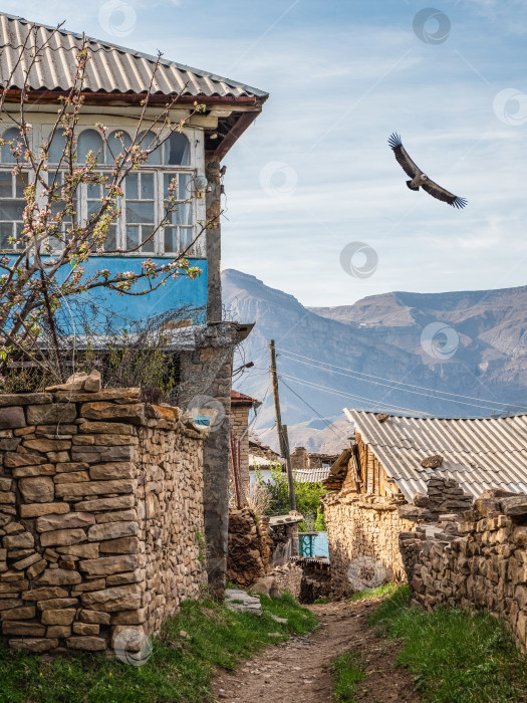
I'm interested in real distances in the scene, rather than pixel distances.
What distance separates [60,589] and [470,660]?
3339 millimetres

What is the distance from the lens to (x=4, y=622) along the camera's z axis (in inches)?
262

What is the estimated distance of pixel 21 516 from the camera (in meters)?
6.80

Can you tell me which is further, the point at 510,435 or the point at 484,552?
the point at 510,435

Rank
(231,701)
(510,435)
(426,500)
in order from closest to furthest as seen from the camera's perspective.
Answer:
(231,701) → (426,500) → (510,435)

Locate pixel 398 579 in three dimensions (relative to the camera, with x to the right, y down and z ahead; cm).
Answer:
(261, 443, 1599)

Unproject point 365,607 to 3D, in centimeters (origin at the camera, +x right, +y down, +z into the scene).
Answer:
(189, 471, 1518)

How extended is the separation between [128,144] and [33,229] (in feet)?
12.2

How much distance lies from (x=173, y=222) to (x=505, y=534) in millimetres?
6569

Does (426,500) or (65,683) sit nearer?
(65,683)

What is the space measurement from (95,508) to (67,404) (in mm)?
911

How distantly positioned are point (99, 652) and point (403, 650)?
3.14 m

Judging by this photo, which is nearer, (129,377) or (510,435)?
(129,377)

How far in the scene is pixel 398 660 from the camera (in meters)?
7.94

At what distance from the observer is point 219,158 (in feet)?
41.4

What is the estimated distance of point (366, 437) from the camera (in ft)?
63.7

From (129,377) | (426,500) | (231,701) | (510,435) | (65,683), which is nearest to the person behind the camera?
(65,683)

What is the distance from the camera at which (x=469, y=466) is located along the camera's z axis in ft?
62.5

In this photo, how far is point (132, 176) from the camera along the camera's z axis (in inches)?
455

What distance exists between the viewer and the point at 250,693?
7.97 meters

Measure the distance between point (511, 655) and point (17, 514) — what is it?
4.04 m

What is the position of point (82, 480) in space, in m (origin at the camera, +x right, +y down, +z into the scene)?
(-1.52, 1.09, 6.95)

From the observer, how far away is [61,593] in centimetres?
680
